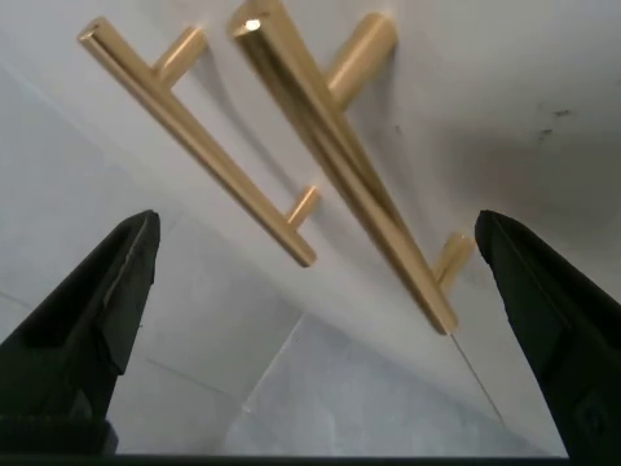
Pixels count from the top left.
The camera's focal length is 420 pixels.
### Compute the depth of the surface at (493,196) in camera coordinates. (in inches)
The depth is 5.9 inches.

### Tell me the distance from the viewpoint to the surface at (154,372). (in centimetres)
About 65.9 centimetres from the camera.

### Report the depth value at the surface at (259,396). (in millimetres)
It's 841 millimetres away.

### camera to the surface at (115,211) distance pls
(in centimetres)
Roughly 53.7 centimetres.

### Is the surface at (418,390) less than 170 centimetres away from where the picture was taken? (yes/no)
Yes.

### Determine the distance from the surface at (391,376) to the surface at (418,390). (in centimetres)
Straight line: 5.2 centimetres.

